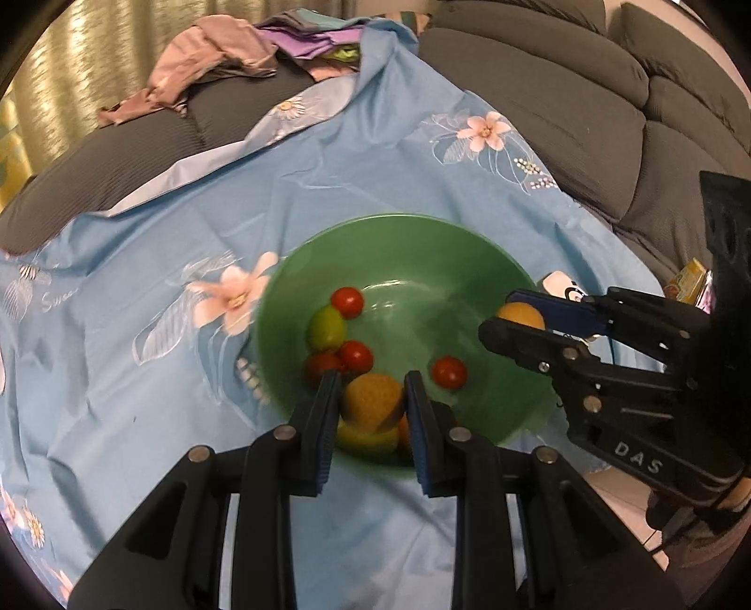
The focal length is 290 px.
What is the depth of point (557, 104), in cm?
44.1
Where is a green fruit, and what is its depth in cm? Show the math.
Pixel: (327, 329)
Edges: (307, 330), (346, 325)
Span in the image = √((346 - 307)² + (330 - 325)²) = 39 px
Physical span ≈ 3.2 cm
Distance = focal length · physical span / span in the image = 290 · 3.2 / 39 = 23.8 cm
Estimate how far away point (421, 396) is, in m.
0.096
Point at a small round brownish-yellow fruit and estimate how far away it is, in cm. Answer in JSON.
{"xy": [520, 312], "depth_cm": 13.1}
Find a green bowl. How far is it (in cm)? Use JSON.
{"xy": [428, 278], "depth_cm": 27.2}
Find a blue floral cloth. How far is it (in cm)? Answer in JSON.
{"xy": [155, 359], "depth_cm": 21.3}
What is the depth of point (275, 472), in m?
0.059
